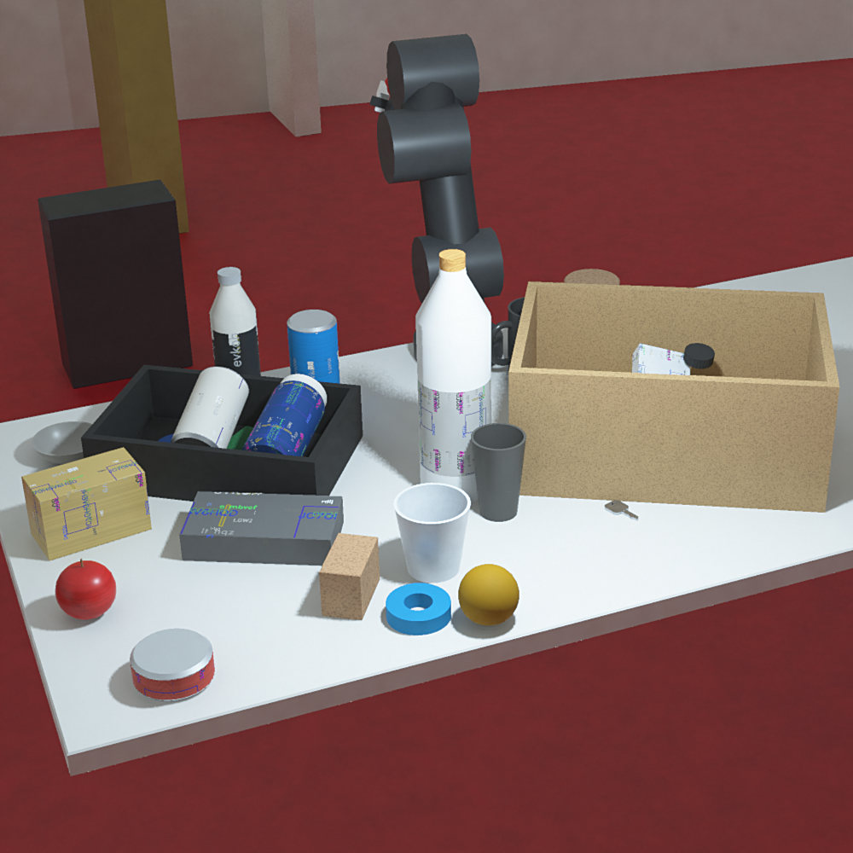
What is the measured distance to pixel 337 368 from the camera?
2.161 meters

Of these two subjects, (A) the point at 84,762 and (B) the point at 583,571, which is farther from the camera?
(B) the point at 583,571

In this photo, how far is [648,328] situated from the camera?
2104mm

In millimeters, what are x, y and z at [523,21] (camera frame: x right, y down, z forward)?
(320, -1338, 5298)

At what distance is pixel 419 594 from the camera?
5.772 feet

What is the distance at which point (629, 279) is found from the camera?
4022 millimetres

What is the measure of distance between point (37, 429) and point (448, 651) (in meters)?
0.738

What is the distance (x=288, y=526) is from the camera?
1848mm

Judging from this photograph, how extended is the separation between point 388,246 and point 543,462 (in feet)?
7.793

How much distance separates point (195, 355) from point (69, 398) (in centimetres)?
32.4

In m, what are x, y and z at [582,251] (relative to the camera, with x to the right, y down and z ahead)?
(0.407, -0.458, 4.184)

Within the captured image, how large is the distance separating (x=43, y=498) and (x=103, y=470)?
84 millimetres

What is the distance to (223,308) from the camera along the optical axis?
2.114 metres

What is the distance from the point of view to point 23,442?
2.111m

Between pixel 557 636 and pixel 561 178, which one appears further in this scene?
pixel 561 178

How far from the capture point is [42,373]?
143.44 inches

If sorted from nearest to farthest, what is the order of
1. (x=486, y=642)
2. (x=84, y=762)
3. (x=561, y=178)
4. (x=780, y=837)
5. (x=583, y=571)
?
(x=84, y=762) < (x=486, y=642) < (x=583, y=571) < (x=780, y=837) < (x=561, y=178)
